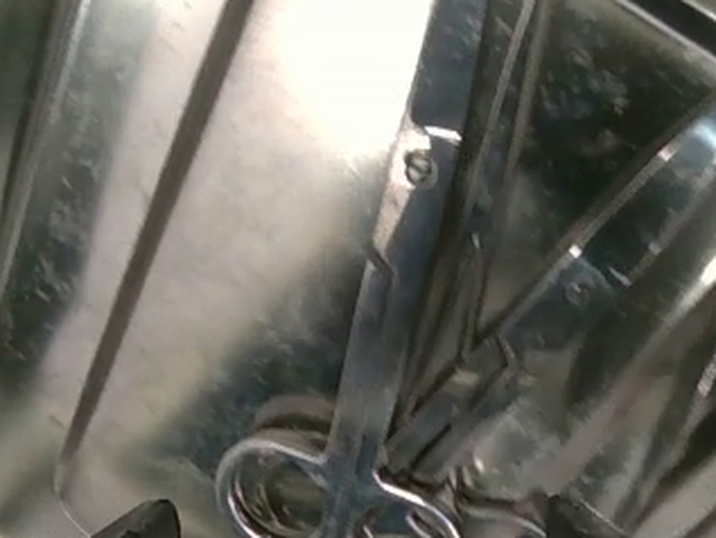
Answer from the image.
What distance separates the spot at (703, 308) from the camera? 14cm
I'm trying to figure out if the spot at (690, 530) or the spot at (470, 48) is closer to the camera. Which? the spot at (470, 48)
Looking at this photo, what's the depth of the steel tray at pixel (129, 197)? 17cm
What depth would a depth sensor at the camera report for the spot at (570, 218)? 14cm
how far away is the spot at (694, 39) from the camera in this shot 13cm
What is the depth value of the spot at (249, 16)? 15cm
